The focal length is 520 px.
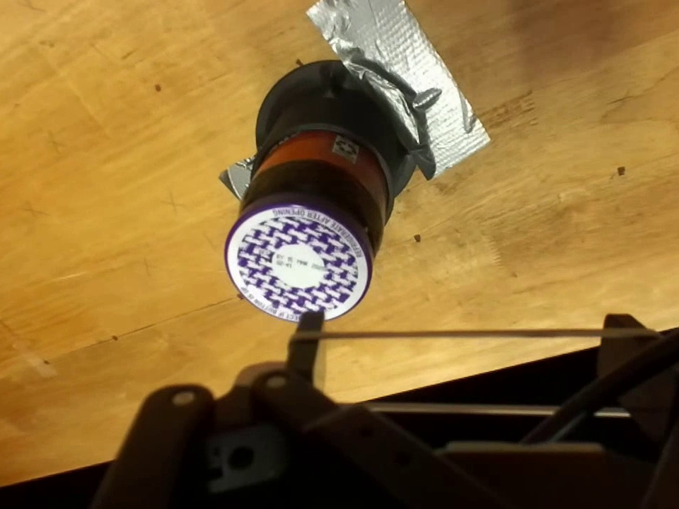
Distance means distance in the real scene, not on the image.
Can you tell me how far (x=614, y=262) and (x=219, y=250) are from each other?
29.0 centimetres

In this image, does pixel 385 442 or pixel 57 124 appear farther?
pixel 57 124

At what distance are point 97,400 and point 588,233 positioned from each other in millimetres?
474

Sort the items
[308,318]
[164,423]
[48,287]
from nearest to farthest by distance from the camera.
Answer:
[164,423], [308,318], [48,287]

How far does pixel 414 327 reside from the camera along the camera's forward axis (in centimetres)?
41.9

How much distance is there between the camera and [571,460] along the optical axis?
0.091 m

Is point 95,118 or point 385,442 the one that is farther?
point 95,118

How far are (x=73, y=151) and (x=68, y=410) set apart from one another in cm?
30.2

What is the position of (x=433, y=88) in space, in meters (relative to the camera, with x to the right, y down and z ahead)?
(0.057, -0.100, 0.308)

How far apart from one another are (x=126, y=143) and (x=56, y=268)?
14.2 cm

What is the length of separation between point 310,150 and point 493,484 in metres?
0.185

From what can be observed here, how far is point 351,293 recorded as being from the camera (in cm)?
23.1

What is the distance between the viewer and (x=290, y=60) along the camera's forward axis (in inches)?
12.26

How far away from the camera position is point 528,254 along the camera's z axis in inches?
14.42

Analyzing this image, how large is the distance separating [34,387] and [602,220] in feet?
1.749

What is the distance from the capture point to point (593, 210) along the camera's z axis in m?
0.340

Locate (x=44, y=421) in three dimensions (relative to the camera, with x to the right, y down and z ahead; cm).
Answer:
(-30.6, 17.4, 55.7)

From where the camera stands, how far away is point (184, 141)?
35.1 cm

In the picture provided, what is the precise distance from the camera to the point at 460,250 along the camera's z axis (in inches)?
14.62

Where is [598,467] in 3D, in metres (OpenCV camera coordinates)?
(0.046, 0.038, 0.089)

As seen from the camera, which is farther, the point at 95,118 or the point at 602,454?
the point at 95,118

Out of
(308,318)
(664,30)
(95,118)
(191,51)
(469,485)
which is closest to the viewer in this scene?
(469,485)

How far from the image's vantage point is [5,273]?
44.0cm
